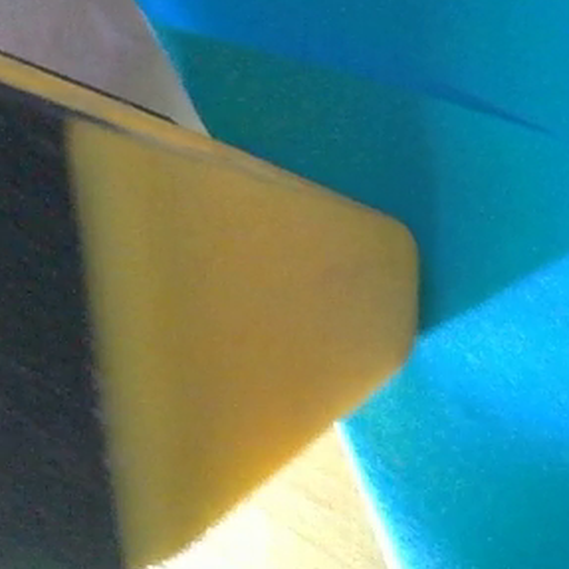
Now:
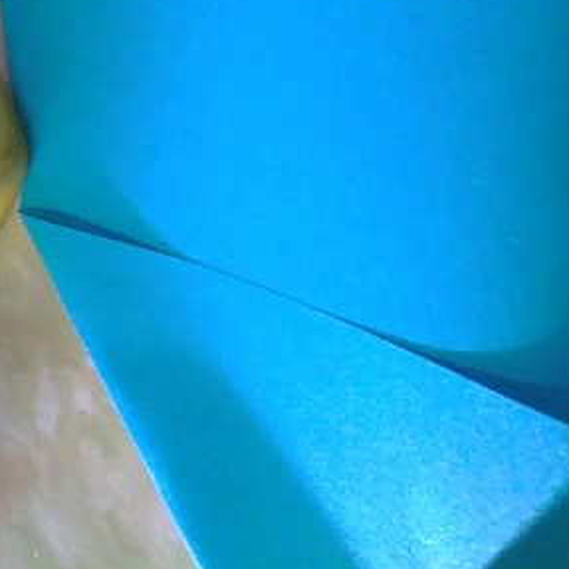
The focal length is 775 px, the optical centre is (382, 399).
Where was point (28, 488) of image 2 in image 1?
hidden
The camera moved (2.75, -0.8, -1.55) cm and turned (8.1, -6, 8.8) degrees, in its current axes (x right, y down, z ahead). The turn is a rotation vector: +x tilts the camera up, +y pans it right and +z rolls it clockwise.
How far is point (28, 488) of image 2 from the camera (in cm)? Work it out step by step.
In image 1: hidden, so can't triangulate
Depth ≈ 15.4 cm
